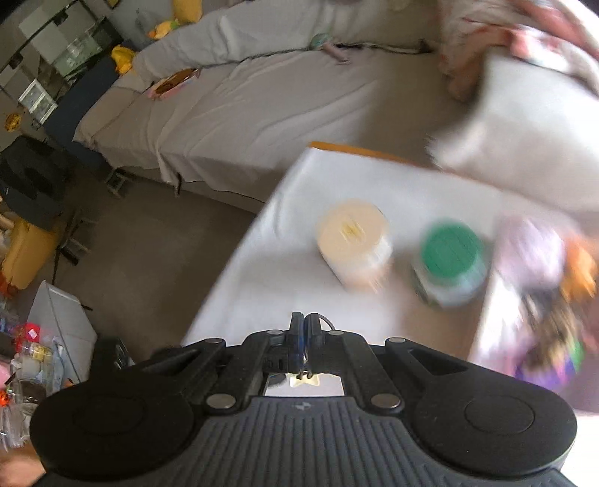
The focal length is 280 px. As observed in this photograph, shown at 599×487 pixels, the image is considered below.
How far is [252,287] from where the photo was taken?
1.334 feet

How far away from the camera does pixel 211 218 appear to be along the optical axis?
49.71 inches

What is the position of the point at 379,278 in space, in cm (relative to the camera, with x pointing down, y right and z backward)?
(2.7, 8.7, -31.5)

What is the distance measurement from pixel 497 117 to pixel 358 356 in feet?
1.116

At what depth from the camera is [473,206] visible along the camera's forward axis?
1.099 ft

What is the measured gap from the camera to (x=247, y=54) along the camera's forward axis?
3.314 feet

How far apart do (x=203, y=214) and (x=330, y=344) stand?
1.319 meters

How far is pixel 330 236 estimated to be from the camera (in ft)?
0.926

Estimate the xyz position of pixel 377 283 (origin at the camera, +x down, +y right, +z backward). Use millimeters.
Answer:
(34, 89, -329)

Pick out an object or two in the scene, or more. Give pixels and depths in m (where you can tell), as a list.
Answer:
- table [284,232]: 0.428 m
- cream lid [354,241]: 0.270 m
- thin brown hair tie [324,321]
- small cream charm [305,381]
- green-lidded jar [451,262]: 0.245 m

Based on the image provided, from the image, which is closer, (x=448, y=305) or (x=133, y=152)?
(x=448, y=305)

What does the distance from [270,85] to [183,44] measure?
34.72 inches

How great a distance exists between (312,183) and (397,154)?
0.193m

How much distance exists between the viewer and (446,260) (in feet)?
0.812

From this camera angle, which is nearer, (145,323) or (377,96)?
(377,96)

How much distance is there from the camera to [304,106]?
0.665 metres

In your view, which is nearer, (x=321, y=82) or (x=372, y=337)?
(x=372, y=337)

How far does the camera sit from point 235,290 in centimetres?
41.4
